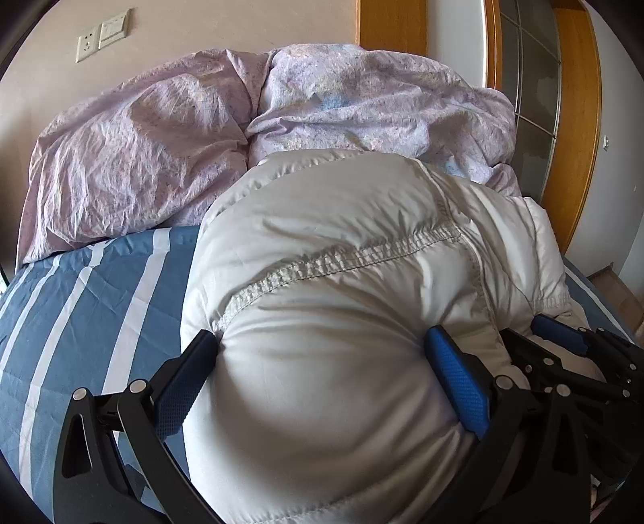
What's the z-distance of the surface at x=465, y=215 from the camera? (Unit: mm)
=> 142 mm.
distance camera the surface at x=438, y=180
(Unit: mm)
=> 149 mm.
I'd like the distance from the camera to the surface at x=356, y=453. (Unit: mm)
=> 69 mm.
Identify whichever of the surface at x=232, y=170 and the surface at x=439, y=276 lies farther from the camera.
=> The surface at x=232, y=170.
How far away from the viewer does the surface at x=151, y=329 sit? (Unit: mm)
=> 192 mm.
From where this photo was taken, how far away is the surface at x=206, y=315? (Unit: mm)
=> 115 mm.
Work out how far the surface at x=465, y=215 is from the surface at x=438, y=180. (Unit: mm)
=> 30 mm.
